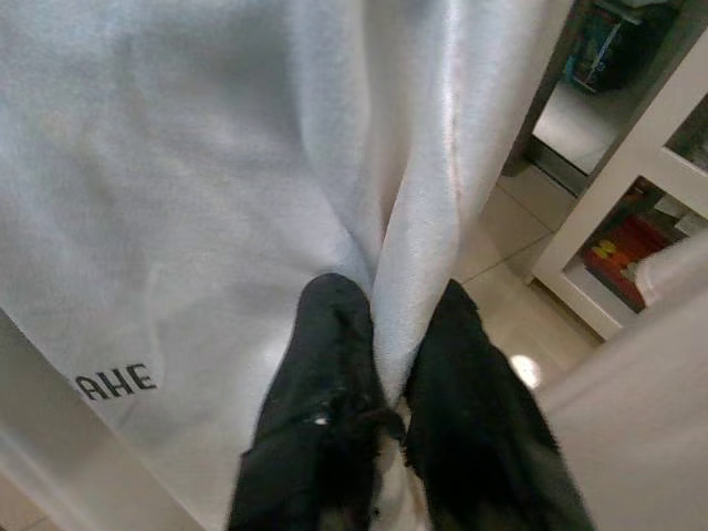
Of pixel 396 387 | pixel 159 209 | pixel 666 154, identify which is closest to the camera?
pixel 396 387

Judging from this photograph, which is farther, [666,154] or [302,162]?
[666,154]

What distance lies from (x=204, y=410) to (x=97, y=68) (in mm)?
92

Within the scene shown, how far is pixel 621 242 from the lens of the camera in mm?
944

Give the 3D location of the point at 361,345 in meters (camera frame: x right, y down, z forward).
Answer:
(0.001, 0.012, 0.063)

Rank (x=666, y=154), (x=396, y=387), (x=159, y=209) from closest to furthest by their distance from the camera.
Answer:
(x=396, y=387)
(x=159, y=209)
(x=666, y=154)

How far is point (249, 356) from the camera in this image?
0.387 ft

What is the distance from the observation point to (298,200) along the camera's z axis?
9.2 cm

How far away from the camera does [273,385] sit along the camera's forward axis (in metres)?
0.065

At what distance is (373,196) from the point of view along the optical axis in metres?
0.083

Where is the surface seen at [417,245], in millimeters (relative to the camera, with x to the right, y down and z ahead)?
(9, -2, 65)

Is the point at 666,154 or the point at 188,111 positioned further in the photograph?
the point at 666,154

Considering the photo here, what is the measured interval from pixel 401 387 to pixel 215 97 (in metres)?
0.063

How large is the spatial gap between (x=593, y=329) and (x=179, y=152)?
3.412 feet

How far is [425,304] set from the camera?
66 mm

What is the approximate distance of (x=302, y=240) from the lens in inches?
3.86

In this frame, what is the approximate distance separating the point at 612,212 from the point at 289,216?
0.982 m

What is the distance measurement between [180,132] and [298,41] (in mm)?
36

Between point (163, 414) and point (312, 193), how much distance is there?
81 millimetres

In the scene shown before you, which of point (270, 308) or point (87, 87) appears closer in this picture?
point (87, 87)

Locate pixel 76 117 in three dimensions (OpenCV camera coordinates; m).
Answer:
(-0.050, -0.026, 0.080)

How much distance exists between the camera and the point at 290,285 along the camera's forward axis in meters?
0.106

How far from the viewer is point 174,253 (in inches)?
3.98
